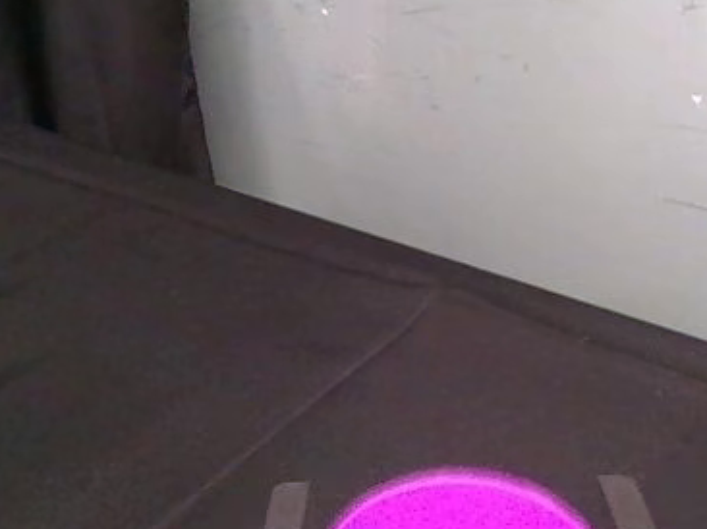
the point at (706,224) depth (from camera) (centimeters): 62
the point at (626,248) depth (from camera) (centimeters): 68
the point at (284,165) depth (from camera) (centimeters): 96
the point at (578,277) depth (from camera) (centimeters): 73
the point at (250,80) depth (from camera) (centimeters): 94
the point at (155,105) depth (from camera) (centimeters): 83
